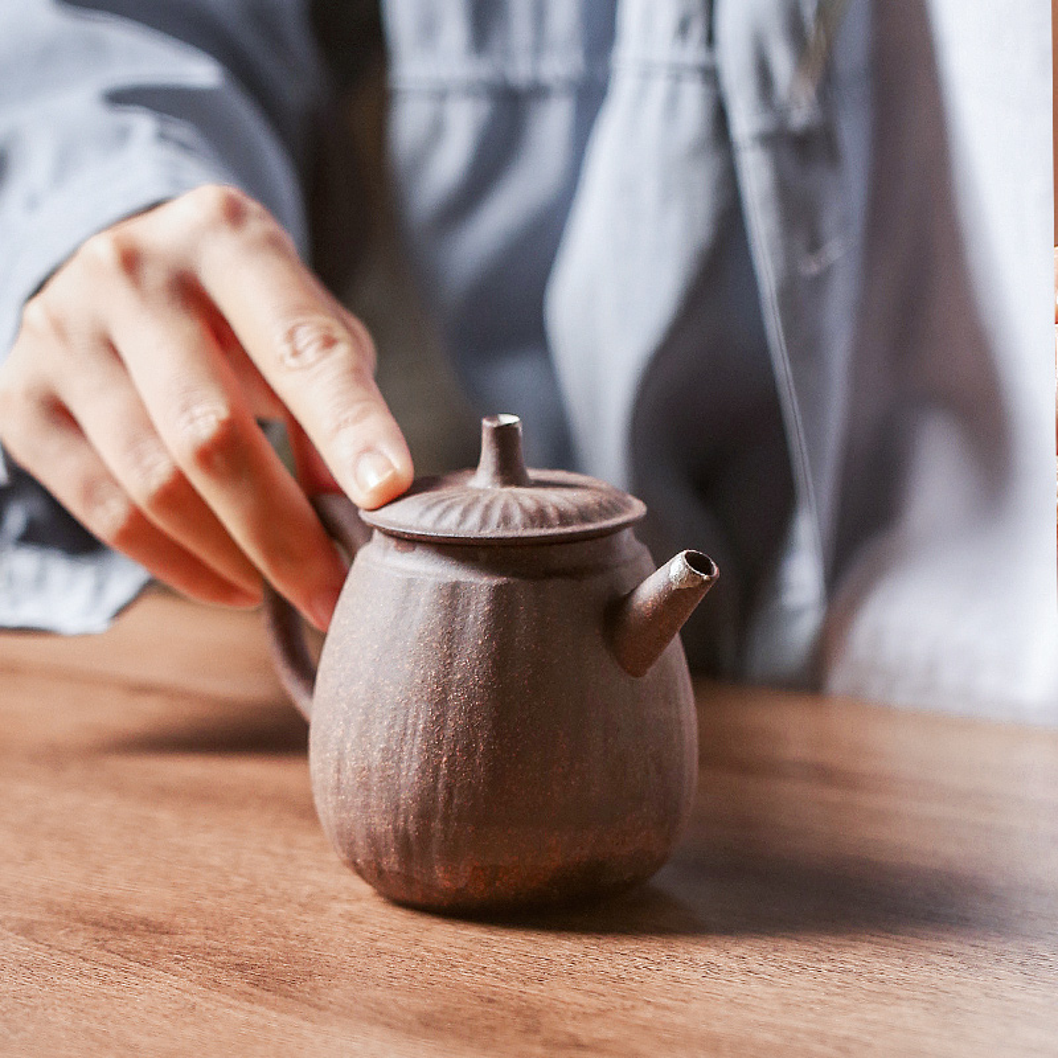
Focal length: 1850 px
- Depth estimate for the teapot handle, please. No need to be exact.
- 0.45 m
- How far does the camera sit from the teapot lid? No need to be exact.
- 0.38 m
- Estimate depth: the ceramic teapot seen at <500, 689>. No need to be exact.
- 0.37 m
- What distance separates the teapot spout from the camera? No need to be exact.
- 0.37 m
